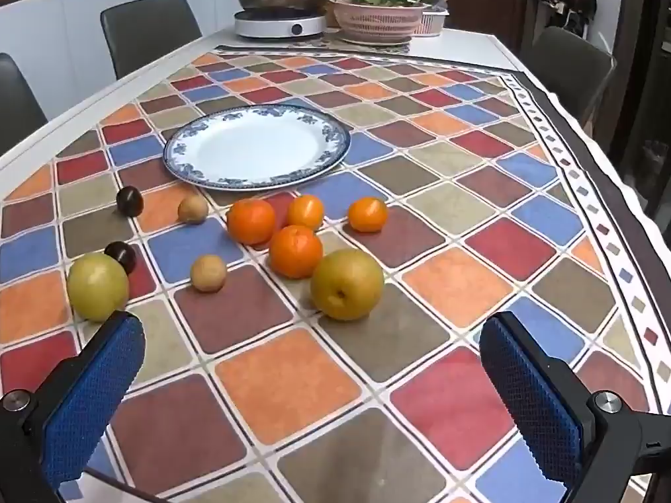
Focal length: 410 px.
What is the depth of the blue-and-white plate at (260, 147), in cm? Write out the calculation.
Real size ≈ 21.8 cm
Edge pixels: (163, 157), (350, 138)
Apparent size = √((350 − 163)² + (157 − 138)²) = 188 px
Distance from the camera = focal length × real size / apparent size = 410 × 21.8 / 188 = 47.5 cm
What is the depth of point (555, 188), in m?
0.415
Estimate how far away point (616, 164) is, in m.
1.689
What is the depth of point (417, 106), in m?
0.609
